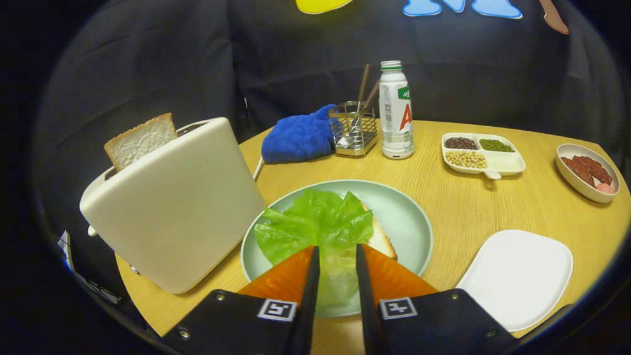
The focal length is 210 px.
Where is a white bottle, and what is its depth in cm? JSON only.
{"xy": [396, 113], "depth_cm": 35.3}
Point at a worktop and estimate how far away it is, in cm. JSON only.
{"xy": [461, 202], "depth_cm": 25.4}
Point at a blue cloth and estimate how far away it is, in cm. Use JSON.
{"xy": [299, 137], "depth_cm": 43.7}
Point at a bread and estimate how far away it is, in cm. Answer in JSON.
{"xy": [381, 239], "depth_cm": 19.7}
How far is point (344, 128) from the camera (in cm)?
42.4
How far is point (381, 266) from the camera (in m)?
0.109
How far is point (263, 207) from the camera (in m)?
0.279
